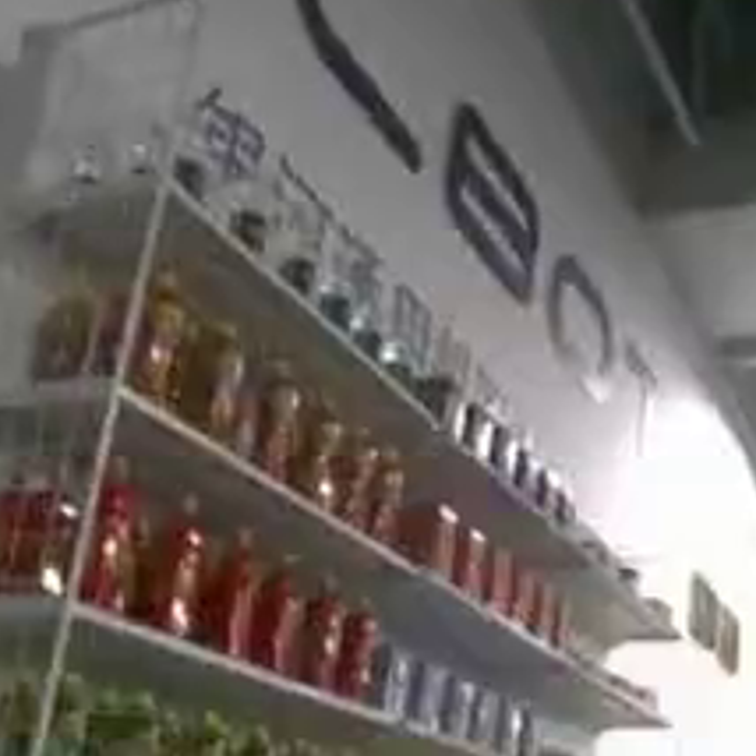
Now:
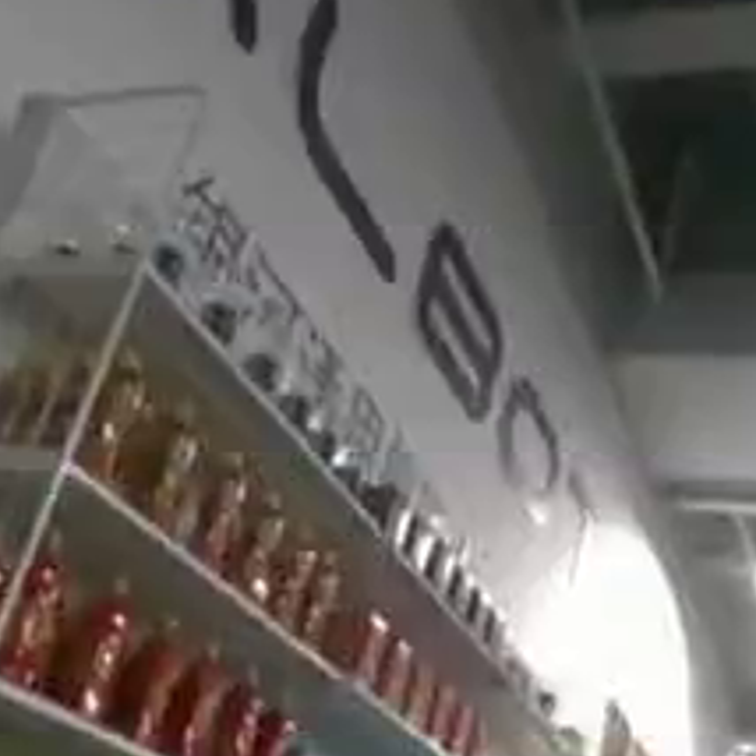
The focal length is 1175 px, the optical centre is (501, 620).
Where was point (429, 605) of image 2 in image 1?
[497, 493]
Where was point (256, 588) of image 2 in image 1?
[322, 493]
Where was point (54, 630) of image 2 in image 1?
[134, 556]
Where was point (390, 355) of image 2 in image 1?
[425, 245]
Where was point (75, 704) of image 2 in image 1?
[164, 625]
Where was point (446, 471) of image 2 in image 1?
[498, 356]
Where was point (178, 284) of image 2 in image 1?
[203, 198]
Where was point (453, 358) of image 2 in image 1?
[491, 241]
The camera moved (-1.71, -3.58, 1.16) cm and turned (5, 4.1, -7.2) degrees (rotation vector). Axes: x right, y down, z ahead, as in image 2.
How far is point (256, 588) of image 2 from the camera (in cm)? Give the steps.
Same point in image 1: (322, 493)
Lens distortion: small
With the camera's turn undone = (322, 493) rotated by (-5, -4.1, 7.2) degrees = (248, 568)
Disparity in y = 568 − 588 = -20 px
Pixels from centre = 568 − 620 = -52 px
Depth = (focal length × move down − pixels from centre × move ahead) / disparity = (1175 × (-3.58) − (-52) × 1.16) / (-20) = (-4206.5 − (-60.32)) / (-20) = -4146.18 / (-20) = 207.3 cm
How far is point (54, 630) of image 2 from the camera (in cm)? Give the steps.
Same point in image 1: (134, 556)
Lens distortion: small
With the camera's turn undone = (134, 556) rotated by (-5, -4.1, 7.2) degrees = (46, 606)
Disparity in y = 606 − 630 = -24 px
Pixels from centre = 606 − 620 = -14 px
Depth = (focal length × move down − pixels from centre × move ahead) / disparity = (1175 × (-3.58) − (-14) × 1.16) / (-24) = (-4206.5 − (-16.24)) / (-24) = -4190.26 / (-24) = 174.6 cm
